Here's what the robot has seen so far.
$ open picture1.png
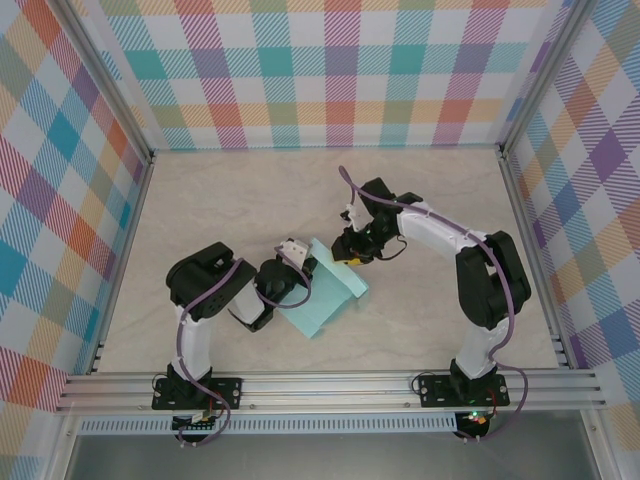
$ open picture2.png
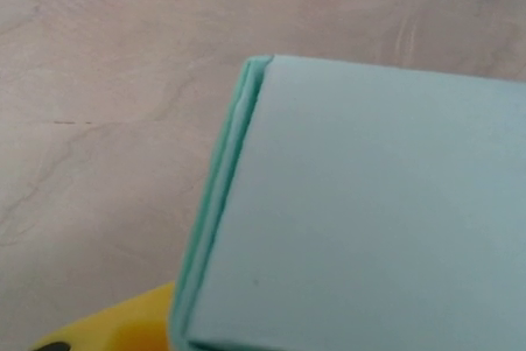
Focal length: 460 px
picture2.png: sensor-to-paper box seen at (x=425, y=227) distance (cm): 4
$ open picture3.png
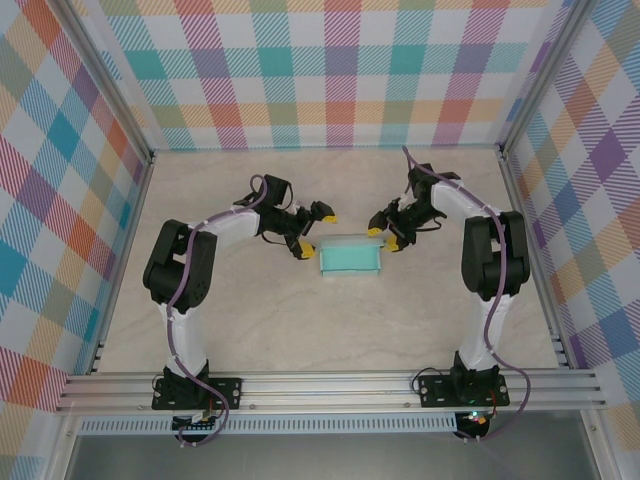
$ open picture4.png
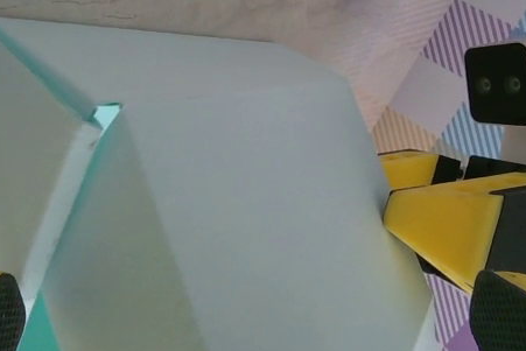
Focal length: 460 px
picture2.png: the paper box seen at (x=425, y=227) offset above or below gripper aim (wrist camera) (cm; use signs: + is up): 4
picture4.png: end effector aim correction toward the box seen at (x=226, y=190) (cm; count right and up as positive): [0, 1]
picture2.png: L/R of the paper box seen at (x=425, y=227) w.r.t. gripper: right
